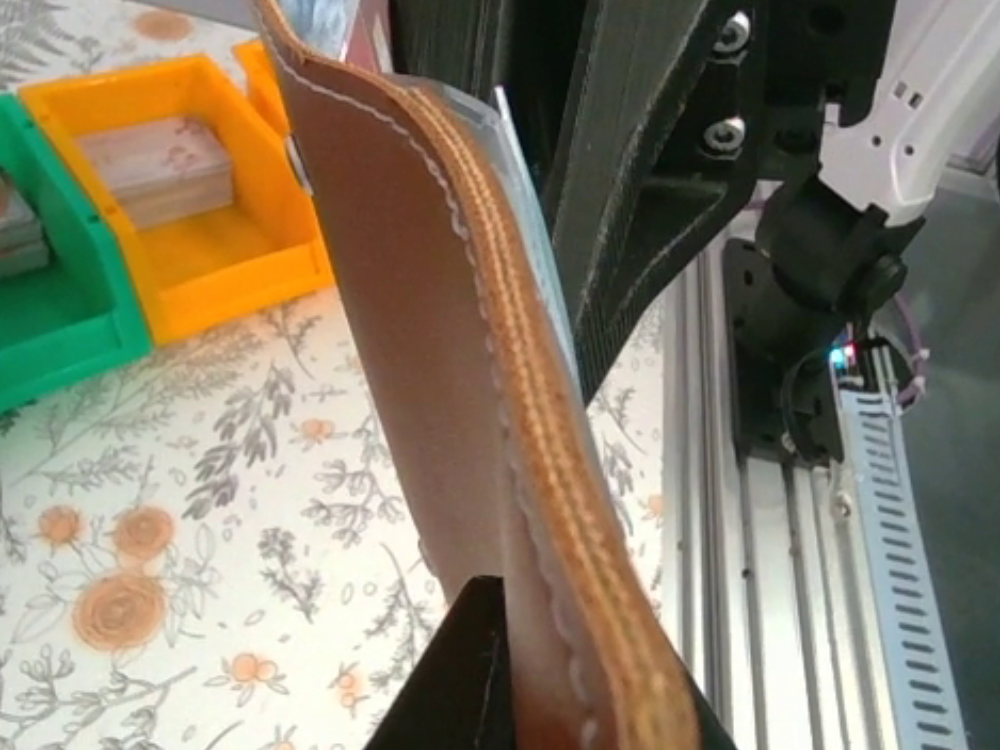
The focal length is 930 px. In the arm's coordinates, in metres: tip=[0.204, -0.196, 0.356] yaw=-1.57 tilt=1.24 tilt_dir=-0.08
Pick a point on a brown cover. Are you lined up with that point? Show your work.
Brown cover: at (623, 746)
Going straight down, the gripper lands: below the picture
Gap right in the picture ~ -0.002 m
Gap up in the picture ~ -0.021 m (measured parallel to the ground, though from here the point appears above the landing spot)
Picture right, in the arm's axes = (cos(yaw), sin(yaw)) = (cos(-1.57), sin(-1.57)) = (0.001, -1.000)
Picture up, in the arm's axes = (-sin(yaw), cos(yaw)) = (1.000, 0.001)
Move = gap right * picture right + gap up * picture up = -0.002 * (0.001, -1.000) + (-0.021) * (1.000, 0.001) = (-0.021, 0.002) m
Goal = tip + move = (0.204, -0.196) + (-0.021, 0.002) = (0.183, -0.194) m
Length of the move = sqrt((-0.021)**2 + 0.002**2) = 0.021 m
Lined up (within 0.02 m)? 0.021 >= 0.02, so no
